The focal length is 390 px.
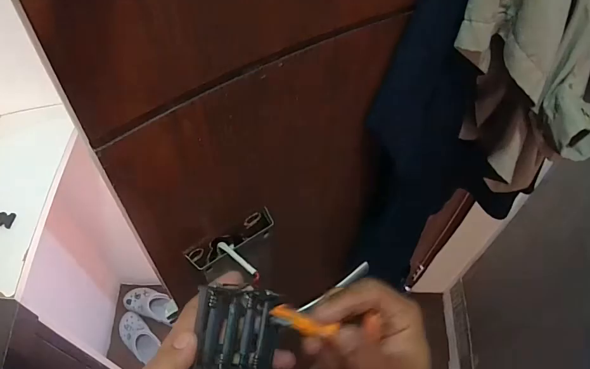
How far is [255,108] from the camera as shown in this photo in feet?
0.767

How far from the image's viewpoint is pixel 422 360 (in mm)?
232

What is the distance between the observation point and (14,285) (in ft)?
1.450

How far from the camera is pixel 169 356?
0.220 meters

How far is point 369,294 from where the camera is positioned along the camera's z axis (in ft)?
0.785

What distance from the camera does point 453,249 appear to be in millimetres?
1341

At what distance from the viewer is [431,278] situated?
54.27 inches

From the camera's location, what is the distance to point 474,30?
262mm

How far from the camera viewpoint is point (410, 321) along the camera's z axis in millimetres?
245
